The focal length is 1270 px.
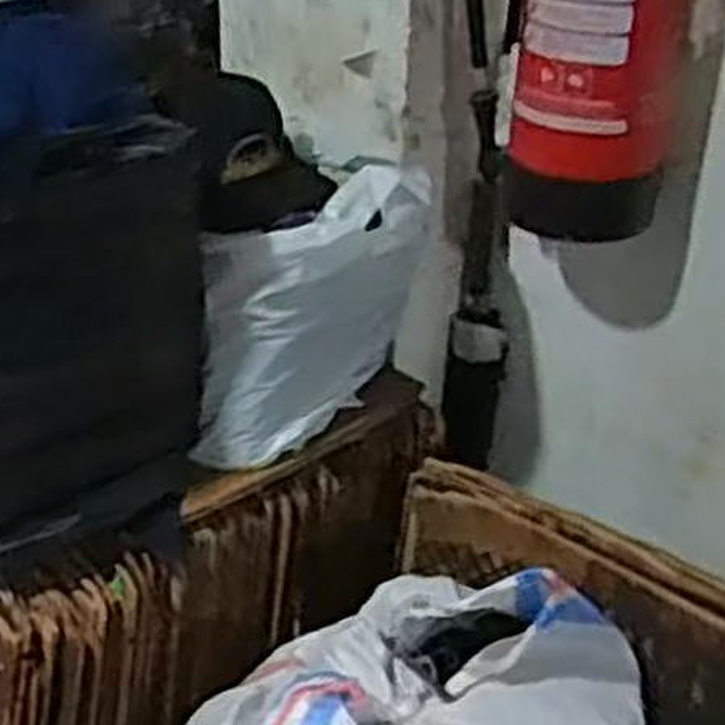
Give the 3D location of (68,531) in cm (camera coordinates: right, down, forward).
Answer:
(-29.3, 16.9, 124.2)

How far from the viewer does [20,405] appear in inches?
47.70

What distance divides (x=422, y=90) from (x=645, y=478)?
562 millimetres

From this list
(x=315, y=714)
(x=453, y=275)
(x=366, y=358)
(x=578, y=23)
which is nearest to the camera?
(x=315, y=714)

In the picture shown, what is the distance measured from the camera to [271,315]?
52.97 inches

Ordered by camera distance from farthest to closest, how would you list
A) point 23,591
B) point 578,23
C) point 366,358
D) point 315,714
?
point 366,358, point 578,23, point 23,591, point 315,714

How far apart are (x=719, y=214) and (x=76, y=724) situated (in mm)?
888

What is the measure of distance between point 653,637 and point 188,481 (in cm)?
49.1

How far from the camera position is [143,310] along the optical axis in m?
1.306

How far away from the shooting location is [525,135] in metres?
1.438

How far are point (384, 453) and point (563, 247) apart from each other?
34.0cm

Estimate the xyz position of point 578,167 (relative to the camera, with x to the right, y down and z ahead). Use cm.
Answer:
(22.2, -20.4, 137.2)

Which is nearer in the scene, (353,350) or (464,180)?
(353,350)

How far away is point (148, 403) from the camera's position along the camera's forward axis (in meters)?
1.319

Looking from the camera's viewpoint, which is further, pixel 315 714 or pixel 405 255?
pixel 405 255

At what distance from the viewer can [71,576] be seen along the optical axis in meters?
1.240

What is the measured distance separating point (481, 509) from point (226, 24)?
0.736 m

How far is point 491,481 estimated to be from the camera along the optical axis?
1.393m

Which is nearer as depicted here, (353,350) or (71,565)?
(71,565)

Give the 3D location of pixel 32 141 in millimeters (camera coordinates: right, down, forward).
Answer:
(-300, -201, 1132)

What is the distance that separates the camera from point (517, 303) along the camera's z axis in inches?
66.92

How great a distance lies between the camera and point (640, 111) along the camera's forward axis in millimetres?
1409

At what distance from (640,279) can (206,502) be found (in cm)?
59.8
